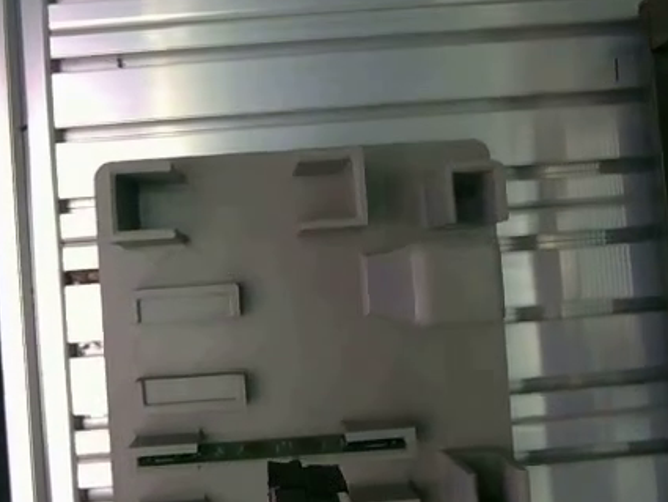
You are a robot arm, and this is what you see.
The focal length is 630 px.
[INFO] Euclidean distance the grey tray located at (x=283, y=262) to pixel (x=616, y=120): 20.6 centimetres
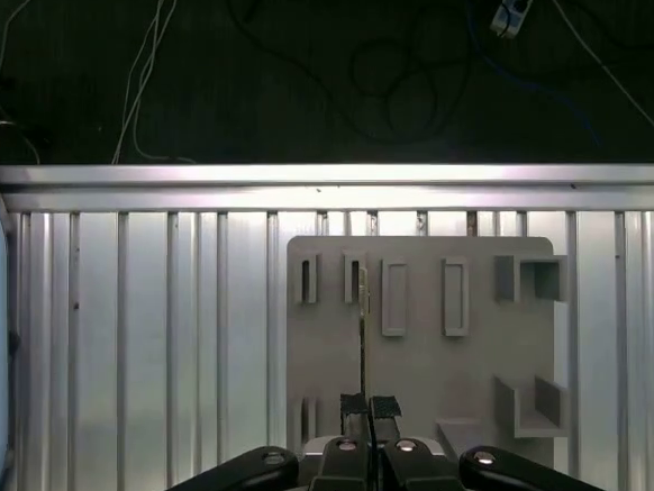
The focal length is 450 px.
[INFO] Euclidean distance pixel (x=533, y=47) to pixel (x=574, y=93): 16.7 centimetres
